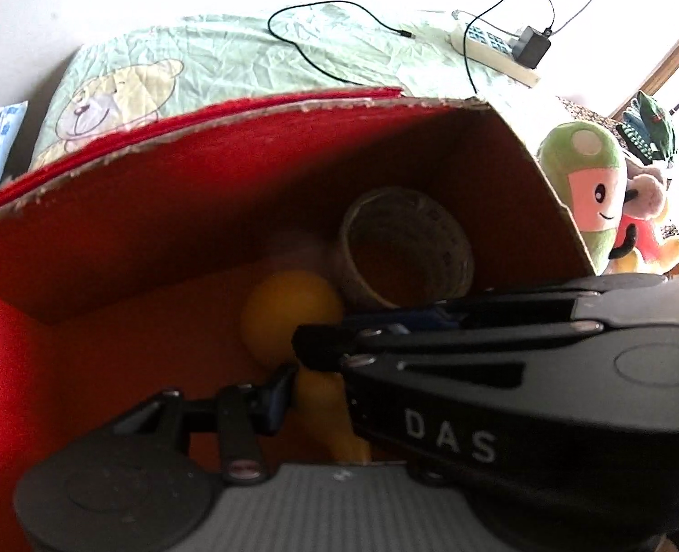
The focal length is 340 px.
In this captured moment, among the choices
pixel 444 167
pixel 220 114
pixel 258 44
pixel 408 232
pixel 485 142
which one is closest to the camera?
pixel 220 114

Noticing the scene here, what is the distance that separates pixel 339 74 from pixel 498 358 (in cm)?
37.0

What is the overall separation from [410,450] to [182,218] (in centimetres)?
14.3

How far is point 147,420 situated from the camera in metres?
0.078

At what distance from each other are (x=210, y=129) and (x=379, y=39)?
0.410 metres

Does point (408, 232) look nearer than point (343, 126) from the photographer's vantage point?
No

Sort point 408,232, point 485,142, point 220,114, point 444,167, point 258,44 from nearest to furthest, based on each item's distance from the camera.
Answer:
point 220,114 < point 485,142 < point 444,167 < point 408,232 < point 258,44

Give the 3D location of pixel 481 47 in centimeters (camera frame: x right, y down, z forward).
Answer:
(21.8, -35.9, 40.1)

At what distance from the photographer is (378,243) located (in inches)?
9.70

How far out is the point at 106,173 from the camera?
9.9cm

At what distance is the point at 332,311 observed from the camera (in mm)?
171

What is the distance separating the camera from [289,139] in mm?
132

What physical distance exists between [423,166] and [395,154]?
2.8 centimetres

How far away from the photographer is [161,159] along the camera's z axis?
109 mm

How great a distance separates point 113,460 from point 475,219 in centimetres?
20.1

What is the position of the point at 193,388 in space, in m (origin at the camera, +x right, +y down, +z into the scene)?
(-0.091, 0.069, 0.187)

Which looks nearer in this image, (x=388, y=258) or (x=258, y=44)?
(x=388, y=258)

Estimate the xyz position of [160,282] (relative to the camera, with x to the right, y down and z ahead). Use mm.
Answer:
(-117, 4, 199)

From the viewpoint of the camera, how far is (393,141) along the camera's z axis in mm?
158

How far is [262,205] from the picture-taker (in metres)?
0.170

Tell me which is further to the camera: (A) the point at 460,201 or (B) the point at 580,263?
(A) the point at 460,201

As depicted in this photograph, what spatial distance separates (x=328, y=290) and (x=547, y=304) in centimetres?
10.8

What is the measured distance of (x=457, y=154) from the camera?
0.181 m
